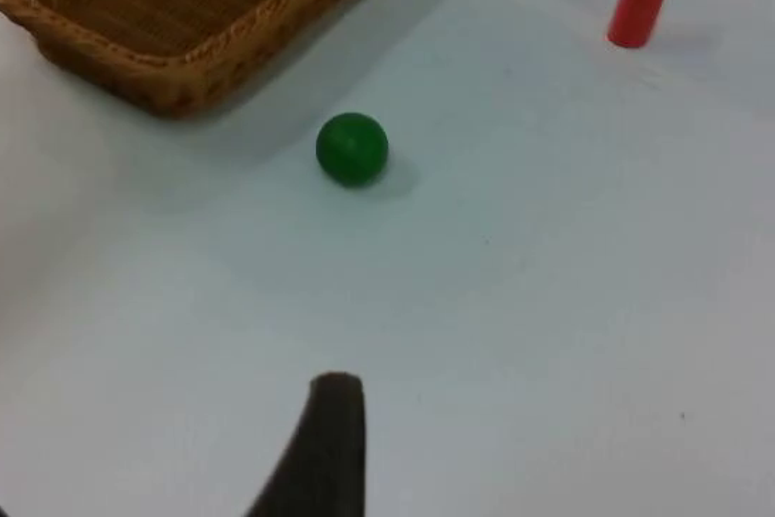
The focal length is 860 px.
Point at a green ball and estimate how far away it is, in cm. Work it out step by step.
Position in the image: (352, 145)
Endpoints: (352, 114), (352, 186)
Apparent size = 186 − 114 = 72 px
Real size ≈ 4.4 cm
Distance = focal length × real size ÷ apparent size = 860 × 4.4 ÷ 72 = 52.6 cm
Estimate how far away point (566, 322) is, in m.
0.47
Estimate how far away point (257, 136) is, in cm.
56.6
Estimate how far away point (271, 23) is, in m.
0.55
